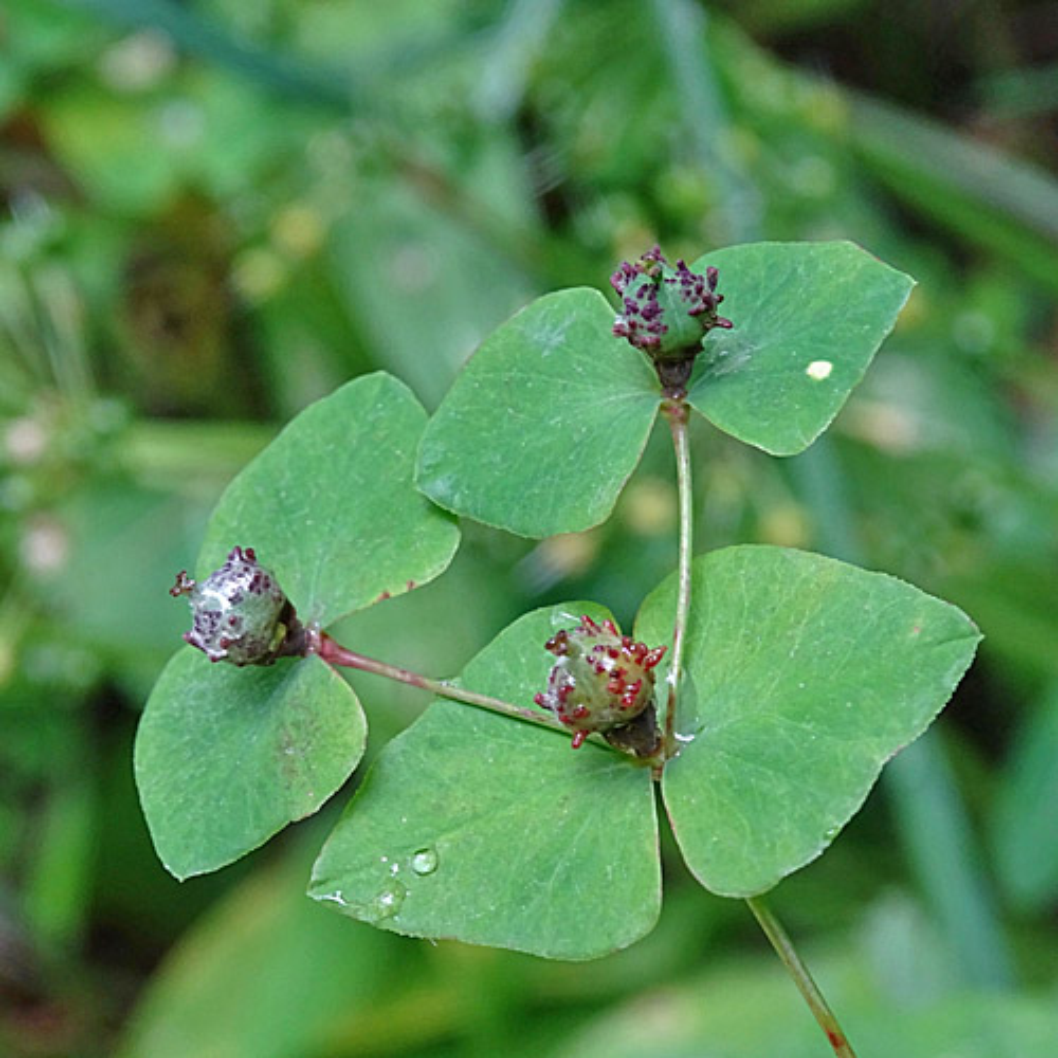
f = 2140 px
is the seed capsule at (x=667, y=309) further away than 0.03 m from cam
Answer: Yes.
